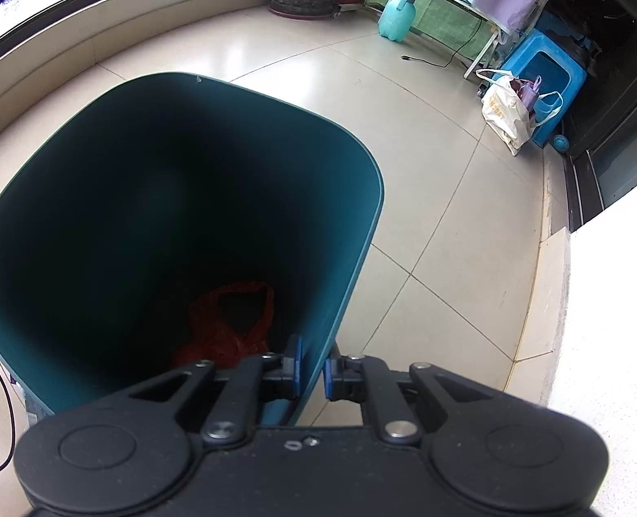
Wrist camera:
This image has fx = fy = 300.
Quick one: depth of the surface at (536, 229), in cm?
66.2 centimeters.

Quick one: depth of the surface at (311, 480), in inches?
1.6 inches.

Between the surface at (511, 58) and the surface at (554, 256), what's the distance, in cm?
87.9 centimeters.

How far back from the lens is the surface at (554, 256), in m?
0.538 meters.

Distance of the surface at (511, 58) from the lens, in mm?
822 millimeters.

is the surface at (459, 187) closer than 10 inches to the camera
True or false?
False.

